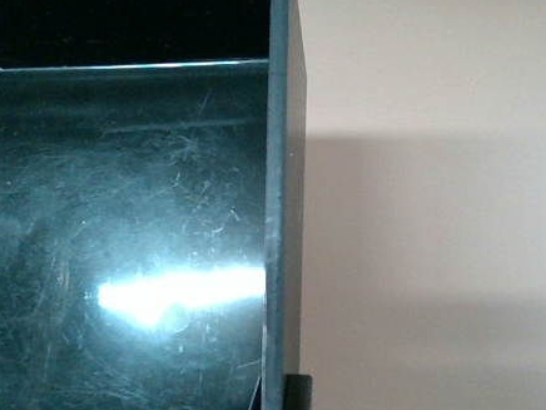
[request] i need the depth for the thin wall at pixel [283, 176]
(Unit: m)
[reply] 0.115 meters
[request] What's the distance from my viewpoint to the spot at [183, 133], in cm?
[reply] 23.0 centimeters
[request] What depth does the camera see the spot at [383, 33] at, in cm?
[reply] 35.5 centimeters
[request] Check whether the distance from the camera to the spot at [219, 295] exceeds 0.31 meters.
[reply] no
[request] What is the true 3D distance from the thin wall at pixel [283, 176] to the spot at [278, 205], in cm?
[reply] 0.7 centimeters
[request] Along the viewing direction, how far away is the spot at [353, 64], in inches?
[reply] 14.1 inches
